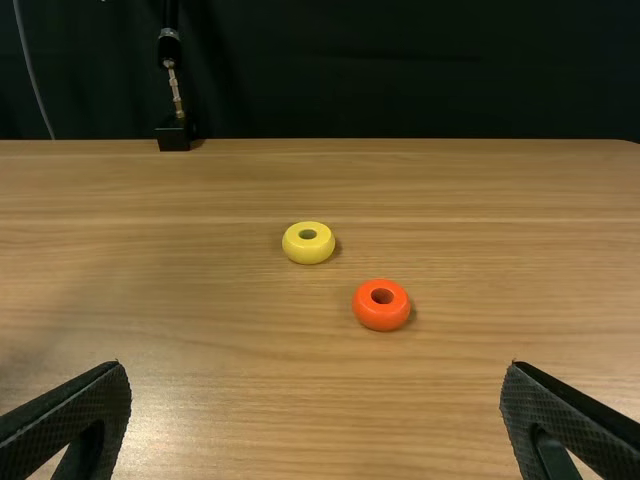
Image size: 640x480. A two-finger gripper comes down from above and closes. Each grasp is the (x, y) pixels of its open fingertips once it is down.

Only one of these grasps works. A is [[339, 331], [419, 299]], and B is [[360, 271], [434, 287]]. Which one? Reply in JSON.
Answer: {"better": "A", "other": "misses"}

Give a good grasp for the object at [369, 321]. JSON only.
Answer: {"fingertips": [[339, 306], [422, 318]]}

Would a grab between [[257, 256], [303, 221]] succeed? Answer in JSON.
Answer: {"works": false, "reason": "slips"}

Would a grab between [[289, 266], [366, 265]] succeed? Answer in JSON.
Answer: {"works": false, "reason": "slips"}

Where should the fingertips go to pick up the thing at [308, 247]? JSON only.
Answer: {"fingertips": [[271, 250], [344, 248]]}

